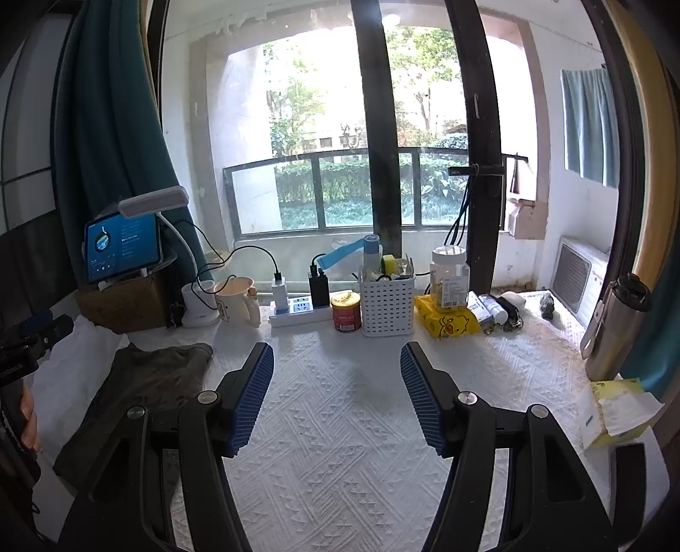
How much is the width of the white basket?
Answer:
9.1 cm
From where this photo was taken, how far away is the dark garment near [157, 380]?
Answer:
34.0 cm
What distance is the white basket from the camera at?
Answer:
44.2 cm
